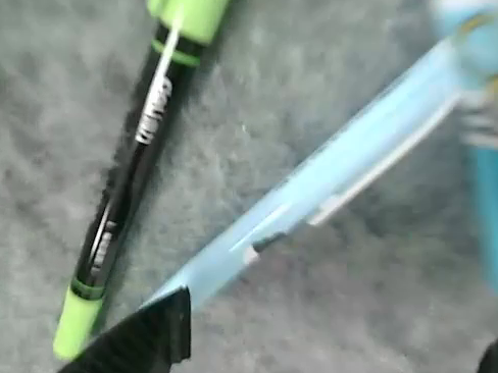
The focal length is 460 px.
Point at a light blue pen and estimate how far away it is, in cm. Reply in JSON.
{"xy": [385, 131], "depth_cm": 10.7}
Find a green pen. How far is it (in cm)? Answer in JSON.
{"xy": [190, 12], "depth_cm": 9.2}
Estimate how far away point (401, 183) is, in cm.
11.6
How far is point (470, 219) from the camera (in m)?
0.120
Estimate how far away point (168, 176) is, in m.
0.117
